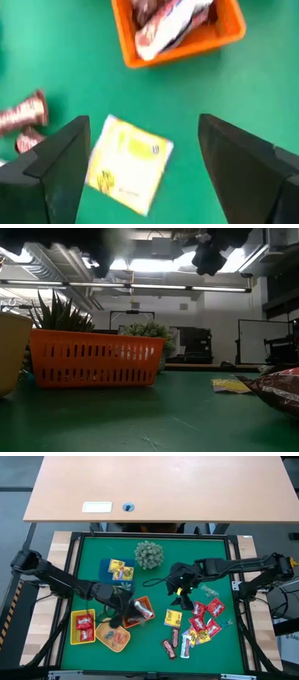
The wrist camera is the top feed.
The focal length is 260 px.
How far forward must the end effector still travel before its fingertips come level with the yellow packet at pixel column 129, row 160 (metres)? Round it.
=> That'd be 0.13 metres.
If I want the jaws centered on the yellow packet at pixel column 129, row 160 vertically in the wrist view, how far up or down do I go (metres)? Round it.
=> 0.11 metres down in the tool frame.
